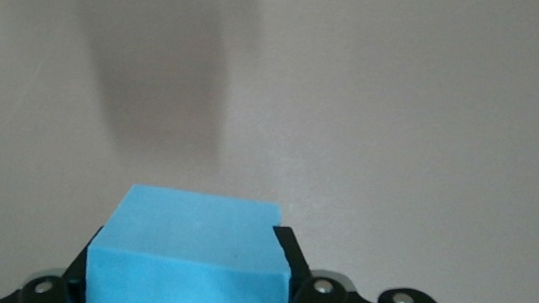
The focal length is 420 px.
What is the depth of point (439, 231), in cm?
28.4
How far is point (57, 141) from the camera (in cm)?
26.8
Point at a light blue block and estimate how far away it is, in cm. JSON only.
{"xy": [188, 275], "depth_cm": 11.3}
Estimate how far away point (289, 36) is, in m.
0.26
